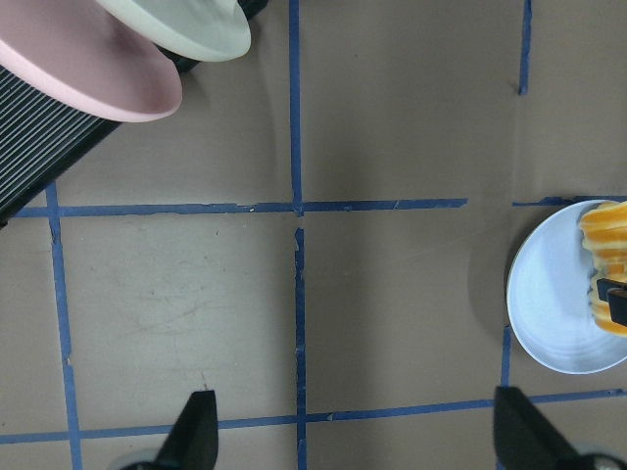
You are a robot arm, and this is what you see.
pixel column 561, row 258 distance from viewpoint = 520 mm.
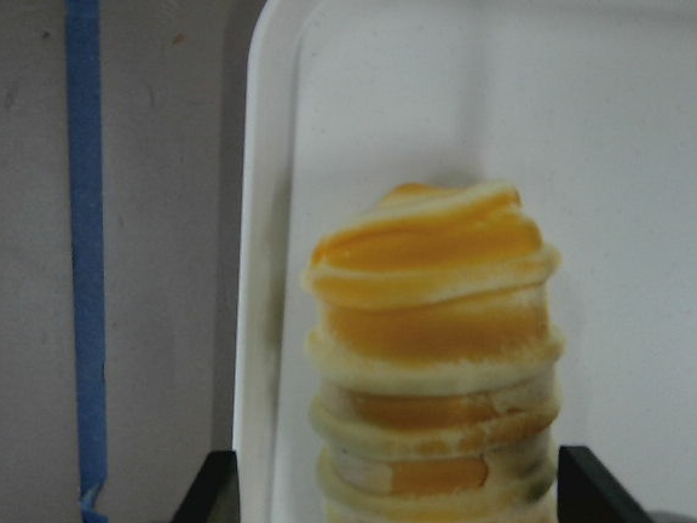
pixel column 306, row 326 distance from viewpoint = 172 mm.
